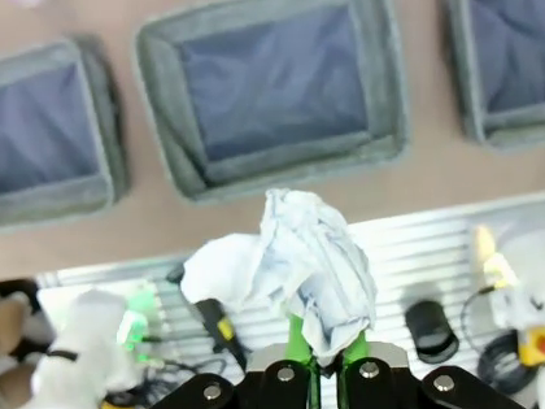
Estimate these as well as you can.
far object pixel (528, 275) vs pixel (216, 49)	pixel (528, 275)
extra depth of pixel (314, 139) over pixel (66, 40) (centimetres)	10.5
camera depth of pixel (517, 249) (centimetres)	74.8
d(pixel (528, 275), pixel (216, 49)) (centimetres)	58.8
pixel (517, 249) → pixel (422, 236) length (centimetres)	17.2
real distance pixel (314, 139) to pixel (463, 360) (centimetres)	61.2
